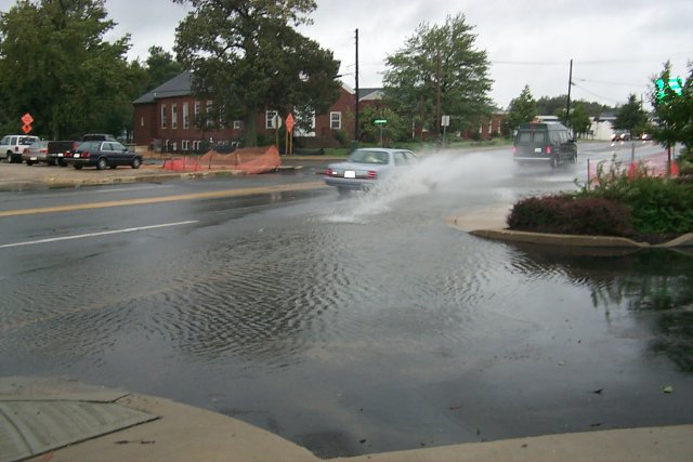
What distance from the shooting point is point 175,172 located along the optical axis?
1277 inches

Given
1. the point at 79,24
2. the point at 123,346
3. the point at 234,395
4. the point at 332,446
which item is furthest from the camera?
the point at 79,24

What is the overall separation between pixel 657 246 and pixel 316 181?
17.0m

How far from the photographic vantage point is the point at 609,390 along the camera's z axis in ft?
17.0

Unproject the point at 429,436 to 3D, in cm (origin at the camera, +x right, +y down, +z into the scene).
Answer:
(53, 132, 442)

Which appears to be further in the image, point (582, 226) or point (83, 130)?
point (83, 130)

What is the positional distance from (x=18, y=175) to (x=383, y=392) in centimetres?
2988

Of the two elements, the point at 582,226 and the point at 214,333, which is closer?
the point at 214,333

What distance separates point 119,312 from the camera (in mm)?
7504

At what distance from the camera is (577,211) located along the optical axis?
11680 mm

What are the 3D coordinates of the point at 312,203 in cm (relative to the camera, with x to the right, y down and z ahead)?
(-91, -72, 1847)

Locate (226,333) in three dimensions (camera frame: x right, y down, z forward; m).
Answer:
(-1.16, 1.00, 6.69)

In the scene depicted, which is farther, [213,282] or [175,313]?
[213,282]

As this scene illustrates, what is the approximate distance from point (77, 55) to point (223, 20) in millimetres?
15521

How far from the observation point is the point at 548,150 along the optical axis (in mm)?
32906

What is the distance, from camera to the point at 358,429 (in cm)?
457

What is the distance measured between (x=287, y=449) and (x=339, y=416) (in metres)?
0.62

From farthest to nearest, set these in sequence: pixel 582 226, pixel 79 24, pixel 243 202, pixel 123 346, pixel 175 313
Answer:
pixel 79 24 > pixel 243 202 > pixel 582 226 > pixel 175 313 > pixel 123 346

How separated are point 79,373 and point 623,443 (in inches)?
164

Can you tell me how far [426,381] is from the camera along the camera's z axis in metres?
5.38

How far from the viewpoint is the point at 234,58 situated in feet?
158

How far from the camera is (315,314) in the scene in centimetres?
734

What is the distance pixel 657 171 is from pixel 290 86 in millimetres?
30862
